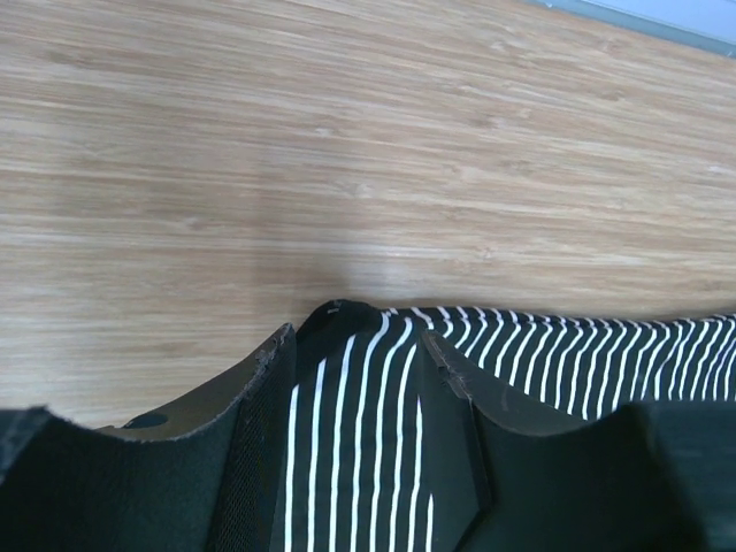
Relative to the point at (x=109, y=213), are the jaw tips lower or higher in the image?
lower
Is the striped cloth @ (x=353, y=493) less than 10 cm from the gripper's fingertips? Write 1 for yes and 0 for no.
1
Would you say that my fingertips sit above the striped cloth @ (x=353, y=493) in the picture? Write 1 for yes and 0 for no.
1
